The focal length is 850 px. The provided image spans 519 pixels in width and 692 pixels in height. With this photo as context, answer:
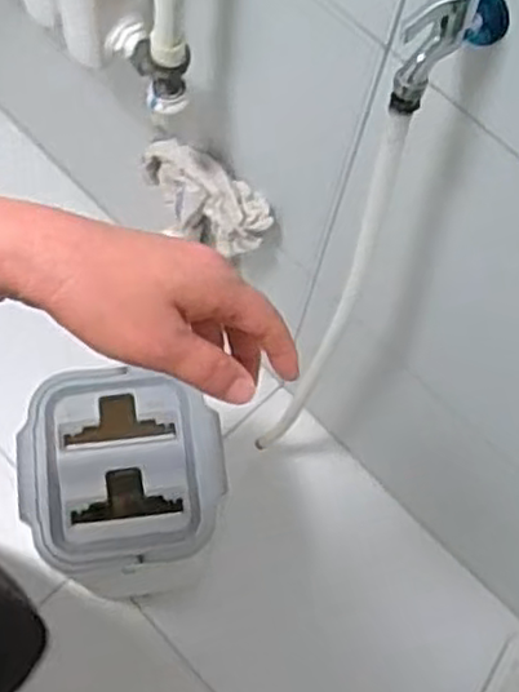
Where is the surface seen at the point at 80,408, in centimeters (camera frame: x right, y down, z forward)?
(-20.4, 7.1, 96.6)

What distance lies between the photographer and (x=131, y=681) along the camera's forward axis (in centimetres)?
124.9

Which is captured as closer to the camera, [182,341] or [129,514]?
[182,341]

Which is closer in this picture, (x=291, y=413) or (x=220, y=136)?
(x=220, y=136)

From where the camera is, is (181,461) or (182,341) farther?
(181,461)

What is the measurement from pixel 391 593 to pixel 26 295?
3.533 feet

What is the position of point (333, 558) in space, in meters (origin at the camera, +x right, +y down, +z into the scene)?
(0.116, 0.332, 1.335)

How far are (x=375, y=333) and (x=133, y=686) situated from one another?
64.9 cm

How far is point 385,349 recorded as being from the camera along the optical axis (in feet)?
3.362

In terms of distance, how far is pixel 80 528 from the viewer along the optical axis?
95.0 cm

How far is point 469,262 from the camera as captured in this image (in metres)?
0.929

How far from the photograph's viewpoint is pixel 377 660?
127.7 cm

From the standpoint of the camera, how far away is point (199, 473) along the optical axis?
37.96 inches

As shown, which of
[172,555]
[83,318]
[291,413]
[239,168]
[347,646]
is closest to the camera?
[83,318]

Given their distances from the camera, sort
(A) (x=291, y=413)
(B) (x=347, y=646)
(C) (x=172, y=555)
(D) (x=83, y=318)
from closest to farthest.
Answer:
(D) (x=83, y=318), (C) (x=172, y=555), (A) (x=291, y=413), (B) (x=347, y=646)

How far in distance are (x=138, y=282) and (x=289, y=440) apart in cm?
102.5

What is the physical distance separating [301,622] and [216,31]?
0.883 meters

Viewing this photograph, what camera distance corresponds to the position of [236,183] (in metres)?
1.006

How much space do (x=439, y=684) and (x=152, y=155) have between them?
0.846m

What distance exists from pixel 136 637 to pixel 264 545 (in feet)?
0.792

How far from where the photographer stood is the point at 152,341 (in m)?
0.359

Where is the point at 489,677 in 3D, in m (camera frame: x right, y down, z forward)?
(0.330, 0.474, 1.226)

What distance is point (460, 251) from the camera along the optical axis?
0.924 m
